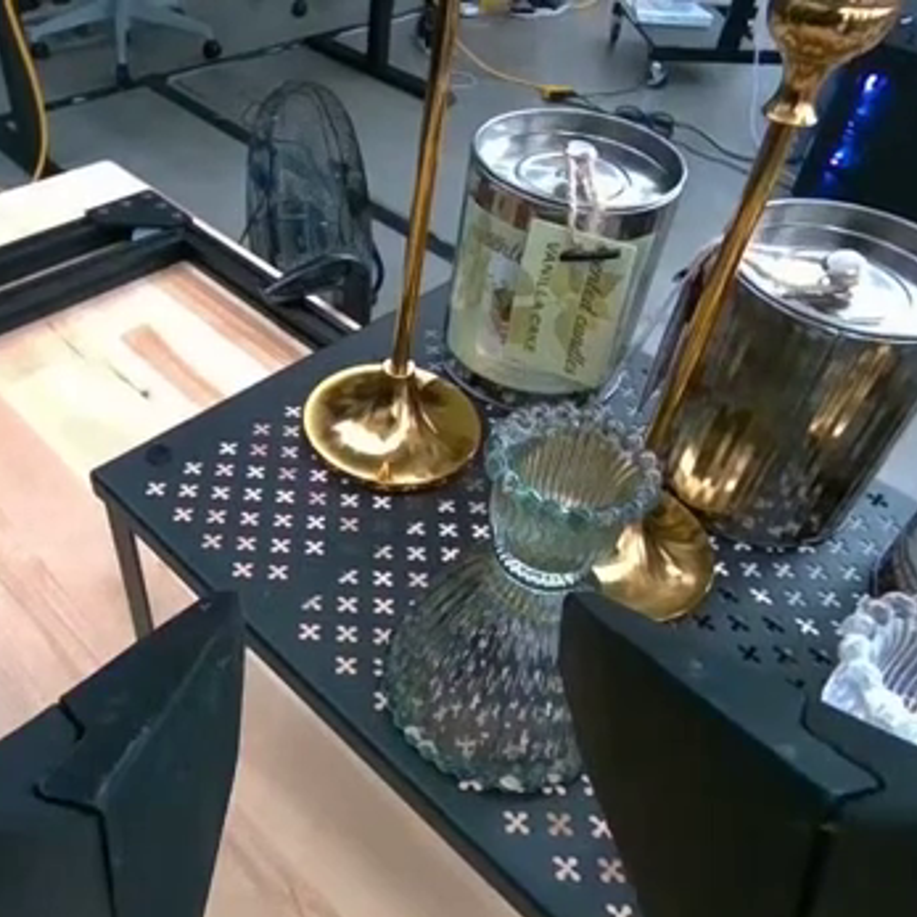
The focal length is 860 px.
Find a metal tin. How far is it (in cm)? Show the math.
Position in the image: (857, 302)
Opposite edges: (740, 538), (896, 217)
Size in the image = √((896 − 740)² + (538 − 217)²) = 357 px
True size ≈ 11.4 cm
Distance = focal length × true size ÷ size in the image = 860 × 11.4 ÷ 357 = 27.5 cm
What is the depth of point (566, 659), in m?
0.102
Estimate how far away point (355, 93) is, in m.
3.186
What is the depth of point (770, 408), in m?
0.262
